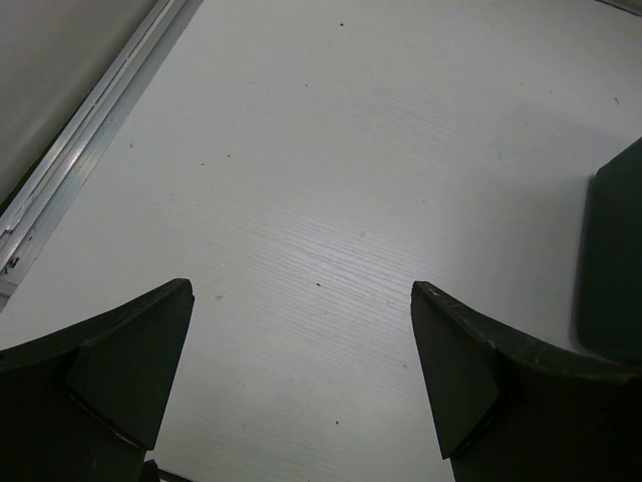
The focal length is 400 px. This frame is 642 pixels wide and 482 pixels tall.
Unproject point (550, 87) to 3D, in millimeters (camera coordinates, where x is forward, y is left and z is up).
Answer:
(472, -288, 190)

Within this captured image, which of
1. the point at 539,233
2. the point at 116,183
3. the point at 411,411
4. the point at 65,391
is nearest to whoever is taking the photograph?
the point at 65,391

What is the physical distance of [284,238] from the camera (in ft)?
1.186

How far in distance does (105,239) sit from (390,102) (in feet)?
1.046

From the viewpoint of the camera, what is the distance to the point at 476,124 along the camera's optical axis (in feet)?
1.436

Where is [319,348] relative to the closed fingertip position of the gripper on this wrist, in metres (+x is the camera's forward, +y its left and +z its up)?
(0.182, -0.011, -0.071)

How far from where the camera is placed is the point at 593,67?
0.495 meters

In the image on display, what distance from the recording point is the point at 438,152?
417mm

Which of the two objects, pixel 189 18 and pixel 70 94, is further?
pixel 189 18

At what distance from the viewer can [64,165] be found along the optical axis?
38.3 centimetres

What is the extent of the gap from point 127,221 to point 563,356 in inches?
13.70

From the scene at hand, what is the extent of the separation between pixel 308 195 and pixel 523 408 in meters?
0.322

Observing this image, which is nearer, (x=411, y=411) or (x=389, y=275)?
(x=411, y=411)

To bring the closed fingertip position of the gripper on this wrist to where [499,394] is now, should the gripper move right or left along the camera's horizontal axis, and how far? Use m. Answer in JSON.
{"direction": "right", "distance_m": 0.042}

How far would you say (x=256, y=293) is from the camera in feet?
1.118

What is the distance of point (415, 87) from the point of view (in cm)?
44.4

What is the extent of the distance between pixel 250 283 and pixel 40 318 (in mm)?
169

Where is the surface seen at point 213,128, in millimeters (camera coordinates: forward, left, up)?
(392, 100, 116)

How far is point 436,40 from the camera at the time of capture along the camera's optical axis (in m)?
0.474

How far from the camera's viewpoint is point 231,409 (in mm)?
307

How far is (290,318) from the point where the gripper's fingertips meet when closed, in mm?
194

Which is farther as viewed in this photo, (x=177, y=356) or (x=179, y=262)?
(x=179, y=262)

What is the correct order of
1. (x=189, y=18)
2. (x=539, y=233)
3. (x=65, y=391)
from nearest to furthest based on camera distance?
1. (x=65, y=391)
2. (x=539, y=233)
3. (x=189, y=18)

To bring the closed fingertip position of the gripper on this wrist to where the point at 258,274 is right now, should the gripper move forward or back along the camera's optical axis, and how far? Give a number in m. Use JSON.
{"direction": "forward", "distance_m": 0.197}

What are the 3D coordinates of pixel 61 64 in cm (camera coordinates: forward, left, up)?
(38.0, 24.6, 17.6)

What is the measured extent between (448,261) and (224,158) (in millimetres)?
238

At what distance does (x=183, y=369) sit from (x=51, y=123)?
0.959ft
